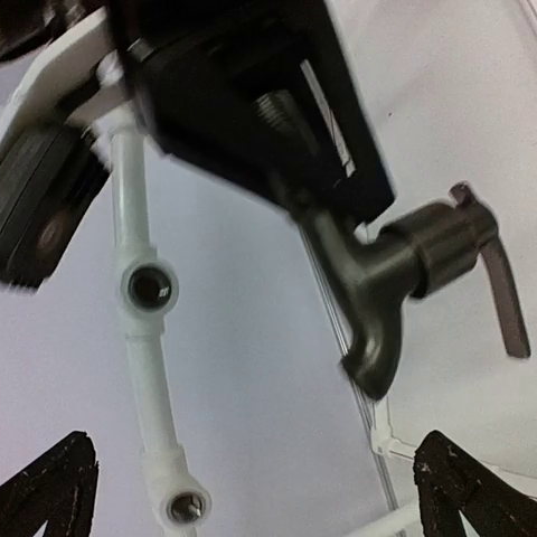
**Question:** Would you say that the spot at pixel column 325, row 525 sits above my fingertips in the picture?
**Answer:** no

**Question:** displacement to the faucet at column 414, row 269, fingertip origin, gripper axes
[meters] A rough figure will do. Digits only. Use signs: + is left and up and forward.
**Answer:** -0.05, 0.04, 0.03

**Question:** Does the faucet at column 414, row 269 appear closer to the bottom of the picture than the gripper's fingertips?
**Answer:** no

